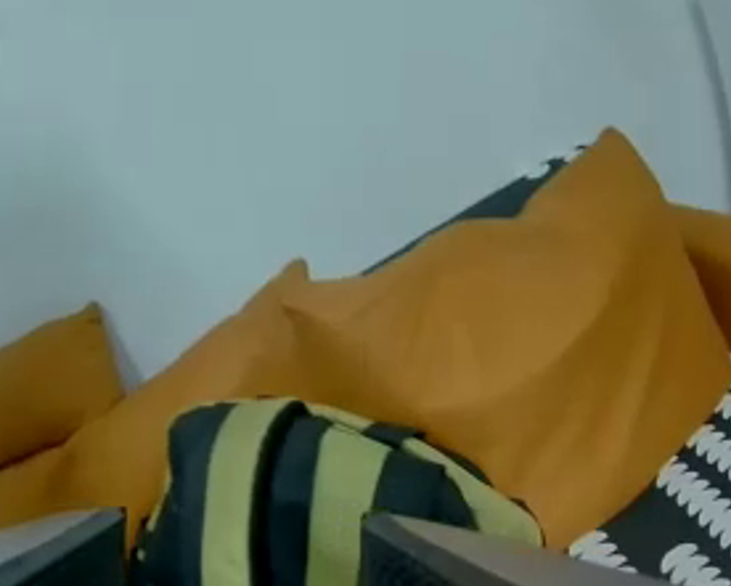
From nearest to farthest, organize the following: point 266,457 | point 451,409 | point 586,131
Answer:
point 266,457, point 451,409, point 586,131

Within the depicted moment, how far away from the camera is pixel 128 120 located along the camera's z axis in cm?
41.8

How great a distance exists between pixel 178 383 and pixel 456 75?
53.9cm

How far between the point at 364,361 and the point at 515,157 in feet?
1.429

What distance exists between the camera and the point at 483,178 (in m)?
0.594

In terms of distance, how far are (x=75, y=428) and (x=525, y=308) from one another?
19.94 inches

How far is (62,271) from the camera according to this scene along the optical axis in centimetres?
42.6

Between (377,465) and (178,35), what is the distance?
1.686ft

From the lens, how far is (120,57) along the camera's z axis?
0.396m

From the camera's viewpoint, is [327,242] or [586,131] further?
[586,131]

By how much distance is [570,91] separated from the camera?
0.610m

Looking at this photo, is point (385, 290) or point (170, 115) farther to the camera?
point (170, 115)

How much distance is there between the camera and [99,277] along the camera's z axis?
44.6 cm

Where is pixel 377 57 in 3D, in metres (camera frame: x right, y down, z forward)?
(0.028, -0.307, 0.505)

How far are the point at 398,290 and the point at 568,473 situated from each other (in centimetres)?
22.7

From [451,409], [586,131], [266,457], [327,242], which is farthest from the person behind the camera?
[586,131]

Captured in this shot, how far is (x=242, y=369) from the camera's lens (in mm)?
379

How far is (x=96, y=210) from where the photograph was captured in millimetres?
427

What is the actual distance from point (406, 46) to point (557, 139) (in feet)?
0.901

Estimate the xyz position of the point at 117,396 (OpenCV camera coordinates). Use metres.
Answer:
(-0.304, 0.129, 0.423)

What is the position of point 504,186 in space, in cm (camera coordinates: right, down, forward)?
(20.4, -15.2, 59.6)

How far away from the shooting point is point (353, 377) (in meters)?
0.339

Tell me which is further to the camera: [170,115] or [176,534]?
[170,115]
